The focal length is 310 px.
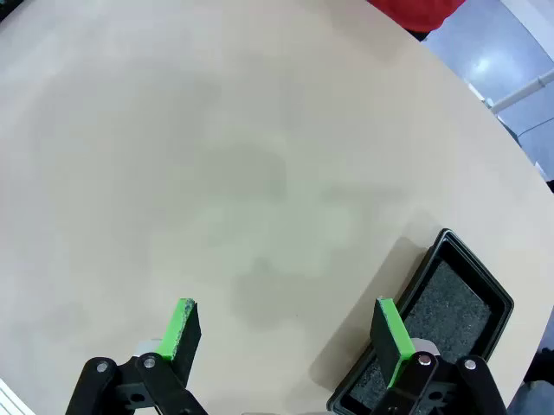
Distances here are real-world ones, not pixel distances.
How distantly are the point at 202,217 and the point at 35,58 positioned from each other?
28.0 cm

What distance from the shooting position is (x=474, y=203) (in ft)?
0.996

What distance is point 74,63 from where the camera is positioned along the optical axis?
0.820 feet

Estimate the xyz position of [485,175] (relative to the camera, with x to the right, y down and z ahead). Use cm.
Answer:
(24.7, -4.6, 31.3)

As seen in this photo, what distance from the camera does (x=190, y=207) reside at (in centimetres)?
25.3

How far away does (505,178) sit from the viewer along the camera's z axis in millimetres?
320

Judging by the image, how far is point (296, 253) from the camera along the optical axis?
0.262 meters

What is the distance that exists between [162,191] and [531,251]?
446 mm

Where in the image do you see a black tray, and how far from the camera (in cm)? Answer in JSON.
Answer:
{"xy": [479, 269], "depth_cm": 26.2}

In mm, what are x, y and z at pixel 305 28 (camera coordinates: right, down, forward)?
(31, -204, 299)

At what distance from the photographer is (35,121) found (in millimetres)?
235

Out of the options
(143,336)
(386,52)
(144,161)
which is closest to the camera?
(143,336)

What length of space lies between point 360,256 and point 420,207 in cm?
8.3

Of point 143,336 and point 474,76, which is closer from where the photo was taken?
point 143,336

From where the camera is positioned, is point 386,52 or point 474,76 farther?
point 474,76

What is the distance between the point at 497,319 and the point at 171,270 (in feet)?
1.077

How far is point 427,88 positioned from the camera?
31.7 cm

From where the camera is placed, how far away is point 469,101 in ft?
1.075
